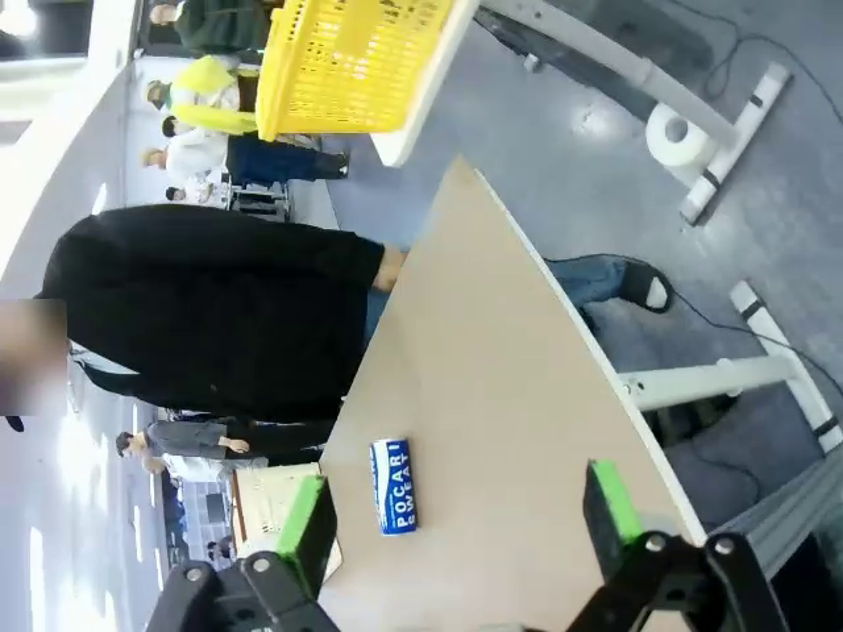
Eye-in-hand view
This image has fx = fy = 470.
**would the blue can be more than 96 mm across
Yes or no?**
no

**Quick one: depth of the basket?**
523 mm

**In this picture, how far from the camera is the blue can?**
609 mm

